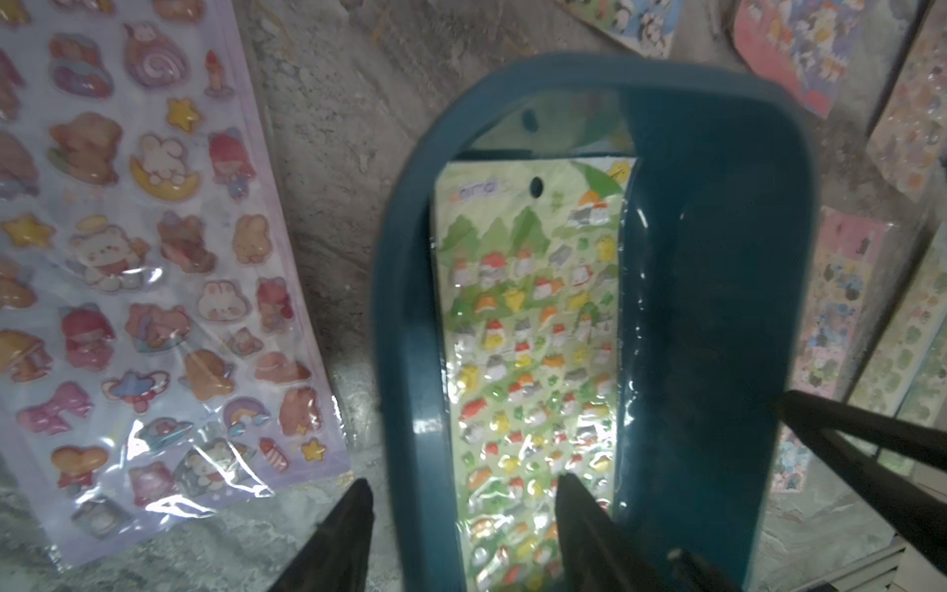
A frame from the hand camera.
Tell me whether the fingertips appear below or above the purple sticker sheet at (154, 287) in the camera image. below
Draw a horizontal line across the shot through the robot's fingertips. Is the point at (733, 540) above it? no
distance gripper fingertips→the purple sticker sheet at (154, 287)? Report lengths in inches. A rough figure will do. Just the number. 5
